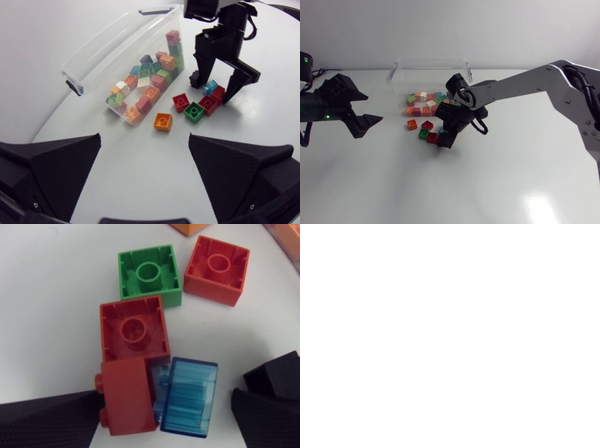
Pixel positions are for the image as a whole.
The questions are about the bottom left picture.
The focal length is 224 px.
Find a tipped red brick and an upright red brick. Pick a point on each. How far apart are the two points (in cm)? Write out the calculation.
Tipped red brick: at (127, 400), depth ≈ 8.7 cm
Upright red brick: at (133, 328), depth ≈ 11.2 cm
Offset in the image plane ≈ 3.0 cm
Depth offset = 11.2 − 8.7 = 2.5 cm
Distance = √(offset in the image plane² + depth offset²) = √(3.0² + 2.5²) = 3.9 cm
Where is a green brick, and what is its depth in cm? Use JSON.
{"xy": [151, 275], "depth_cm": 12.6}
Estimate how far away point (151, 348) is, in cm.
11.0
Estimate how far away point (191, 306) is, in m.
0.133
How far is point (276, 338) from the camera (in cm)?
12.6
